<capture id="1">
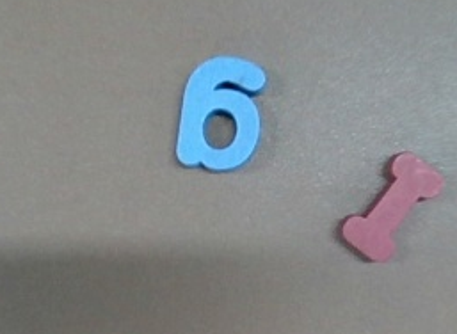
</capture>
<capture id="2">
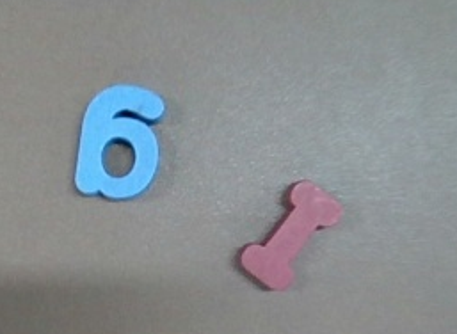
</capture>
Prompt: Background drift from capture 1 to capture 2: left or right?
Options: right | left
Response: left

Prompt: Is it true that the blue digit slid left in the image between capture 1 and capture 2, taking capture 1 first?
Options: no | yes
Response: yes

